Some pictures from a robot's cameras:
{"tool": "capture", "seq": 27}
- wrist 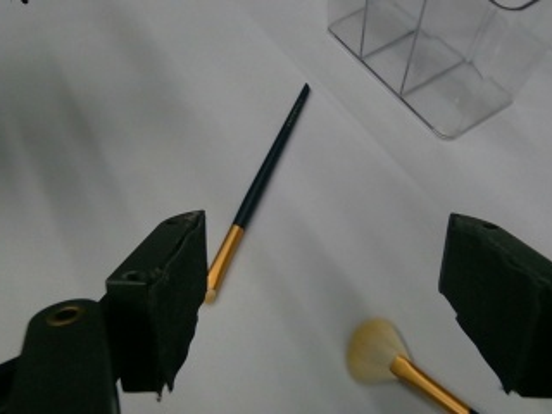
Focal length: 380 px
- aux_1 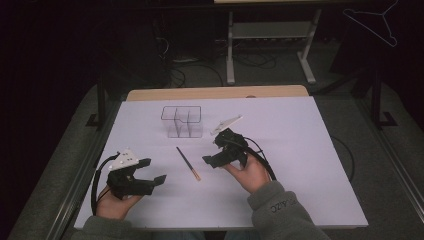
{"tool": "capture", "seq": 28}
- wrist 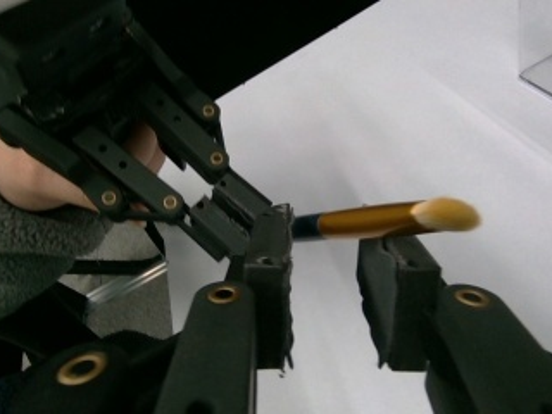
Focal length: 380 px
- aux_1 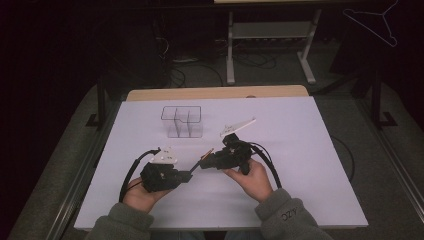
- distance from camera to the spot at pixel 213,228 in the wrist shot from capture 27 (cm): 21.2
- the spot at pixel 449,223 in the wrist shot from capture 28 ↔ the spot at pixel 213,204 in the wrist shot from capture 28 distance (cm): 9.6
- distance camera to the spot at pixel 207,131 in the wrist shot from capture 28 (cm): 16.4
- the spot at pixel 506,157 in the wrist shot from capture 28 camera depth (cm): 23.0
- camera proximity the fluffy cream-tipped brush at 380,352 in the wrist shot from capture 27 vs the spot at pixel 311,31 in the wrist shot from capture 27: fluffy cream-tipped brush at 380,352 in the wrist shot from capture 27
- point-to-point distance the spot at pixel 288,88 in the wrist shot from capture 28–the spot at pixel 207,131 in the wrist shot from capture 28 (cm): 25.6
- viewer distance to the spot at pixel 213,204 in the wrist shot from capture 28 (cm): 15.1
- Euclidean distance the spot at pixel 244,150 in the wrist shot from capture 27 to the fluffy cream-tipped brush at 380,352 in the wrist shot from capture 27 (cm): 13.7
